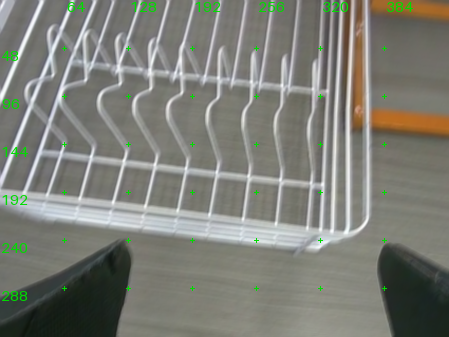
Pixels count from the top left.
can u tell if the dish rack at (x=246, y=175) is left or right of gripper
Left.
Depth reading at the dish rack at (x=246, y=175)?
41.6 cm.
